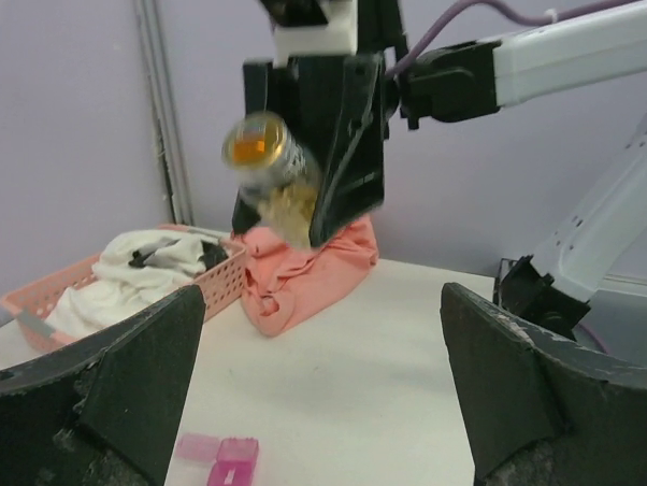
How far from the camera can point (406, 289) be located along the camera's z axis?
2.338ft

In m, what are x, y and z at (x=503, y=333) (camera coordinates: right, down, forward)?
(0.042, 0.021, 0.096)

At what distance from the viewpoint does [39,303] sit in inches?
23.59

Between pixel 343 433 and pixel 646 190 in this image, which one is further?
pixel 343 433

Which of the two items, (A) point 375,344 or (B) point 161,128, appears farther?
(B) point 161,128

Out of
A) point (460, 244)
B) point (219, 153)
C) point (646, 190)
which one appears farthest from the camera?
point (219, 153)

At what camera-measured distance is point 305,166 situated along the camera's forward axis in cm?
24.2

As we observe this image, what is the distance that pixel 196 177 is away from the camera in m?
0.98

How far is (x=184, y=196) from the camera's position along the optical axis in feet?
3.29

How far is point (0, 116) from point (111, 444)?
746 mm

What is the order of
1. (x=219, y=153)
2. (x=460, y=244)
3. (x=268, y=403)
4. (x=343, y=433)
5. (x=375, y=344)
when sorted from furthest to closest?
1. (x=219, y=153)
2. (x=460, y=244)
3. (x=375, y=344)
4. (x=268, y=403)
5. (x=343, y=433)

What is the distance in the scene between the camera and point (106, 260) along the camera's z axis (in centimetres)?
65.2

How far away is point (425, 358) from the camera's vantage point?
563 mm

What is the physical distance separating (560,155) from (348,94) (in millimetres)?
568

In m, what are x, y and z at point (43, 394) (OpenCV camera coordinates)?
(-0.044, 0.024, 0.065)

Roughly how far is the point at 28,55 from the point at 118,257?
0.35 meters

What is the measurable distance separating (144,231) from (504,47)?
0.58m

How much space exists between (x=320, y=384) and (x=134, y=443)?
45.4 centimetres

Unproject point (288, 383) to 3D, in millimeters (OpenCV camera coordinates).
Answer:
(-44, 176, 529)

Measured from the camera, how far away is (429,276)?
747mm

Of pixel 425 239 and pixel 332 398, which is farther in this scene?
pixel 425 239

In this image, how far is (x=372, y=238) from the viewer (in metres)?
0.80

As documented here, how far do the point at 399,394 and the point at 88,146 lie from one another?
0.70 meters
